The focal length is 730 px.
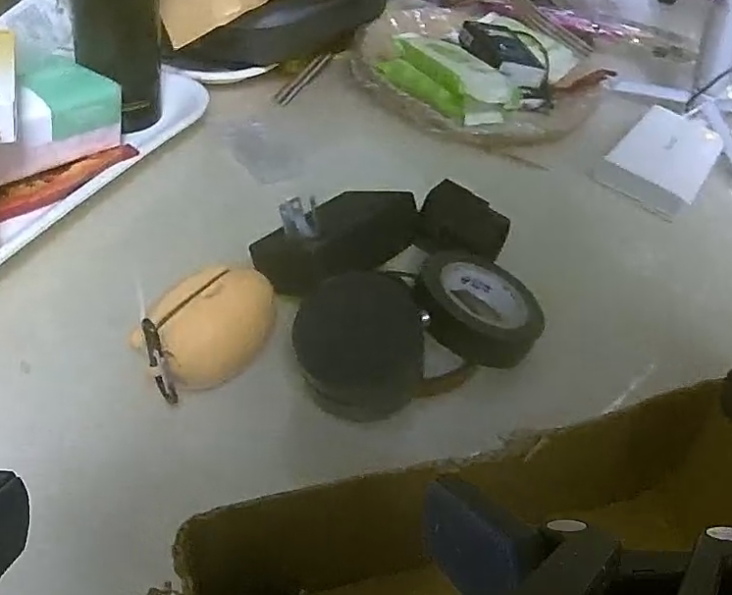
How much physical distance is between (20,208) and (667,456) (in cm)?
39.0

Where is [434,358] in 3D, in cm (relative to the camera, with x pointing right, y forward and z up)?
(3.6, 38.0, -3.2)

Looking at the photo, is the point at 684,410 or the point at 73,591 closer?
the point at 73,591

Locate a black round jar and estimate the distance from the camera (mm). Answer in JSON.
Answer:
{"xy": [361, 346], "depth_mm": 312}

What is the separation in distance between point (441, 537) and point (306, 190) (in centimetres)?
37.9

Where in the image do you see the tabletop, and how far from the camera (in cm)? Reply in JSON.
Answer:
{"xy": [57, 429], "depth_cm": 31.3}

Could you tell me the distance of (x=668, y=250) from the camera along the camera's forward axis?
49.3cm

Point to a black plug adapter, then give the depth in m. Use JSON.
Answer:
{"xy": [337, 238], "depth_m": 0.370}

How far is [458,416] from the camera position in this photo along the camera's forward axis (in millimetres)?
355

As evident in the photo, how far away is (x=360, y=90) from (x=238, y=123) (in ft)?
0.407

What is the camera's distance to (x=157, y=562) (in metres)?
0.273

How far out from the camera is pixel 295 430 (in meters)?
0.335

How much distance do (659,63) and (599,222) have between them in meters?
0.346

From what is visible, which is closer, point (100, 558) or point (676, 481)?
point (100, 558)

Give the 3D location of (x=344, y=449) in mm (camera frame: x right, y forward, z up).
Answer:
(-9, 331, -69)

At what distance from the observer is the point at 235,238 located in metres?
0.438

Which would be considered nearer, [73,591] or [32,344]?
[73,591]

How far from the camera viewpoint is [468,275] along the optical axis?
1.305 feet

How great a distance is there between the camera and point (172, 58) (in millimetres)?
608

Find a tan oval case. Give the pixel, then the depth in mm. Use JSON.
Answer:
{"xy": [209, 326], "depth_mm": 322}

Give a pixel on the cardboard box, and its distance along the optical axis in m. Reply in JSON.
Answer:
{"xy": [577, 478], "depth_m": 0.283}

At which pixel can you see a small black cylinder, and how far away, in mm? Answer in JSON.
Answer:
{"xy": [464, 223], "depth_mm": 417}

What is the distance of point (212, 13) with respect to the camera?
52.1 cm
